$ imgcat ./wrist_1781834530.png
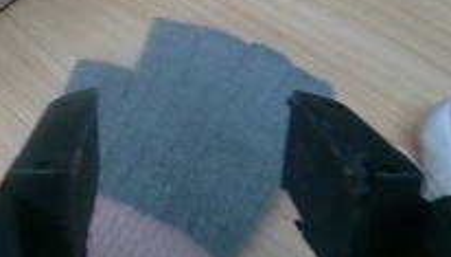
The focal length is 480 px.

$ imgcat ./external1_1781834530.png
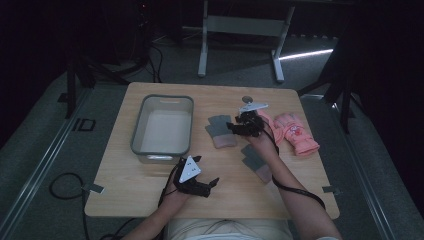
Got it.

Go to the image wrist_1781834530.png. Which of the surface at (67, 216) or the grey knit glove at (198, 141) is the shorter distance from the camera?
The surface at (67, 216), I think.
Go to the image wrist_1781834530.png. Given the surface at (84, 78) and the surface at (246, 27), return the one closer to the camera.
The surface at (84, 78) is nearer.
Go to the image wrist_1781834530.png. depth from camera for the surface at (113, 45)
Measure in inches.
Maybe 9.3 inches.
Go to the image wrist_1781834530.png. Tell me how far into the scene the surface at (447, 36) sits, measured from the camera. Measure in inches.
The camera is 10.5 inches from the surface at (447, 36).
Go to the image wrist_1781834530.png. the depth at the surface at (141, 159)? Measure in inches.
7.6 inches or so.
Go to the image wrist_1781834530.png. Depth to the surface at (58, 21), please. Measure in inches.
It's 9.4 inches away.
